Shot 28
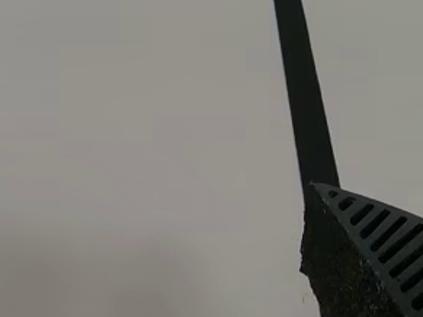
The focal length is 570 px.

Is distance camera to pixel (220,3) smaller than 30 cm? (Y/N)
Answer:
N.
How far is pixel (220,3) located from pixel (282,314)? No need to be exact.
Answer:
31 cm.
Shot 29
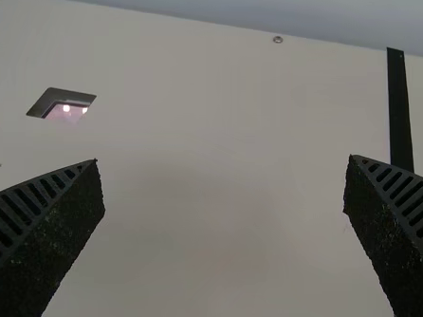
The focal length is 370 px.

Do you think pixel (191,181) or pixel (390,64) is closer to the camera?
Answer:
Pixel (191,181).
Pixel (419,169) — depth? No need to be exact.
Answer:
38 cm.
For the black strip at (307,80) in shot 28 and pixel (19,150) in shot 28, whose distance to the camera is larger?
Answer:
The black strip at (307,80) in shot 28.
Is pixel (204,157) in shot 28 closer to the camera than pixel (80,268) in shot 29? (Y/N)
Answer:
N.
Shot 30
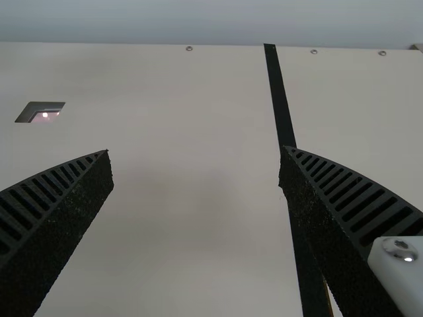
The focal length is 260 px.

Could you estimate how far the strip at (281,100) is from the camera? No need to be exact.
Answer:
44 cm.
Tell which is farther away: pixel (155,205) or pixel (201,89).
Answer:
Pixel (201,89).
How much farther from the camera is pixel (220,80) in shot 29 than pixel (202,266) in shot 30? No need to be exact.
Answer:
21 cm.
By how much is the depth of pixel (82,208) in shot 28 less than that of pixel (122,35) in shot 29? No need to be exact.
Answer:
19 cm.
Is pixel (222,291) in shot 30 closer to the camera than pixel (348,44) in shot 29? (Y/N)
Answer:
Y.
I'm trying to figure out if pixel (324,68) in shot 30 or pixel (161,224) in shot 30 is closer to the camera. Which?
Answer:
Pixel (161,224) in shot 30.
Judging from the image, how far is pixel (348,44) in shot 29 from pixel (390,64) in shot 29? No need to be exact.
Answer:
9 cm.
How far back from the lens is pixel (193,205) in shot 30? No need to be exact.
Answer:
32 cm.
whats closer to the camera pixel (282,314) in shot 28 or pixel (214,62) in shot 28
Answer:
Pixel (282,314) in shot 28.
